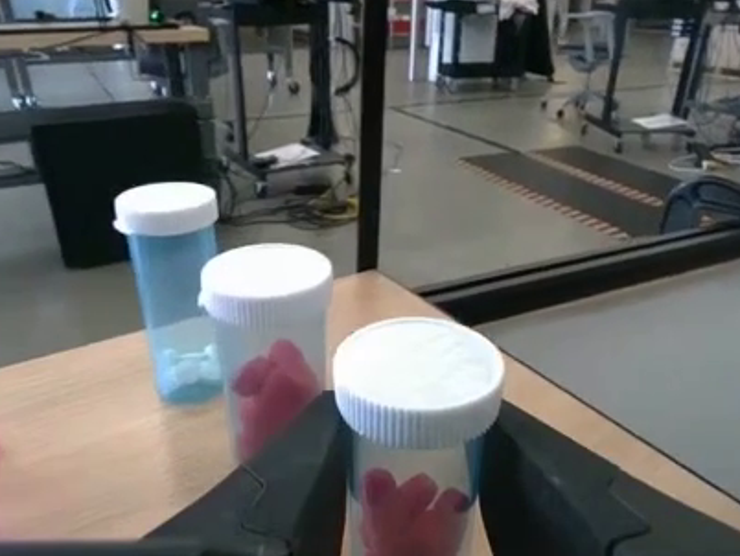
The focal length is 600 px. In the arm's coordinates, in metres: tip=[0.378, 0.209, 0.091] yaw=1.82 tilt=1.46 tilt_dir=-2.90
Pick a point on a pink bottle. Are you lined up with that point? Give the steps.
Pink bottle: pixel (411, 461)
Spot straight below the gripper: (411, 419)
Error right in the image ≈ -0.002 m
Error up in the image ≈ -0.019 m
Image right, in the arm's axes = (cos(yaw), sin(yaw)) = (cos(1.82), sin(1.82)) = (-0.247, 0.969)
Image up, in the arm's axes = (-sin(yaw), cos(yaw)) = (-0.969, -0.247)
Move = error right × image right + error up × image up = -0.002 × (-0.247, 0.969) + (-0.019) × (-0.969, -0.247) = (0.019, 0.003) m
Goal = tip + move = (0.378, 0.209) + (0.019, 0.003) = (0.397, 0.212) m
Length of the move = √(0.019² + 0.003²) = 0.019 m
Lined up (within 0.02 m)? 0.019 < 0.02, so yes
